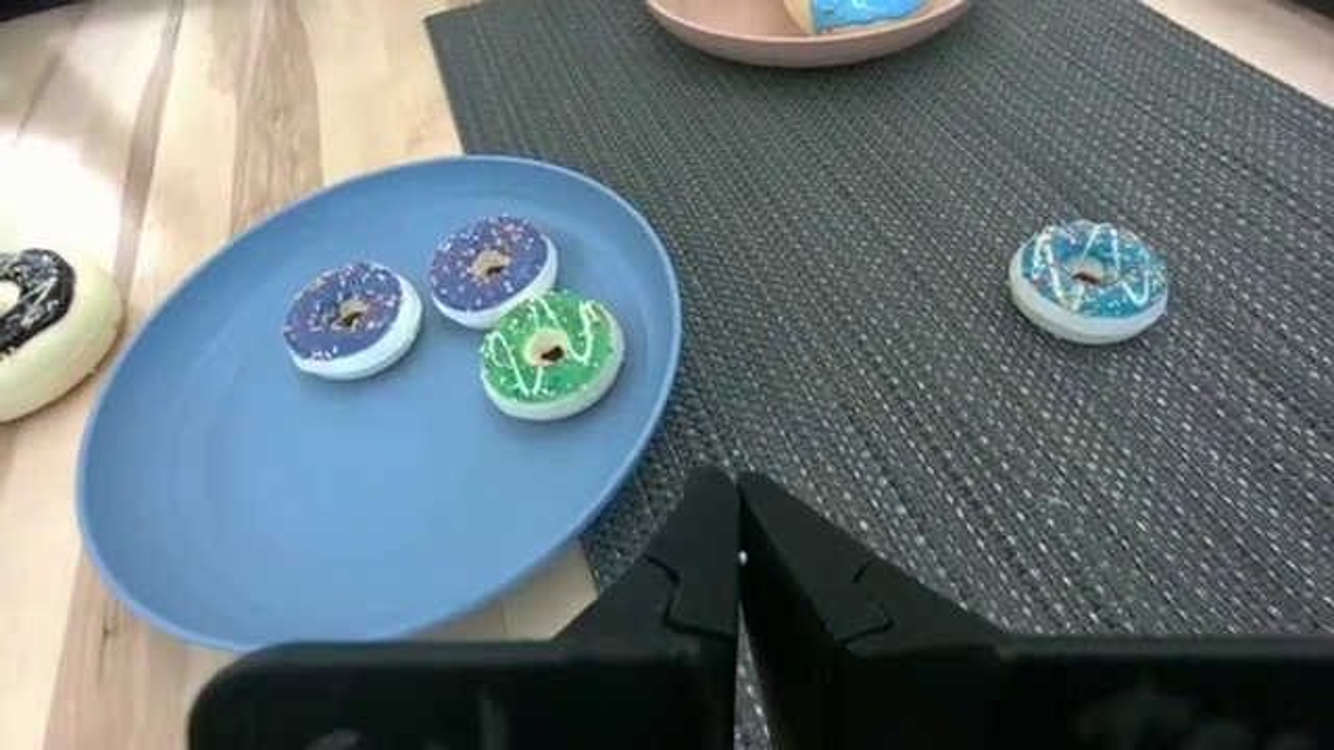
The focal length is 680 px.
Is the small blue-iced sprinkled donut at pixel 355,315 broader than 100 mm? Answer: no
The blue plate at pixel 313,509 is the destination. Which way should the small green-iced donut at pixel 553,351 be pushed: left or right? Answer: left
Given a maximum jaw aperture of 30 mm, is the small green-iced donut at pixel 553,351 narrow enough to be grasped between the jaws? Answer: no
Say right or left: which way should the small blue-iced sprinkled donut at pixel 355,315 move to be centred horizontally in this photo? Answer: right
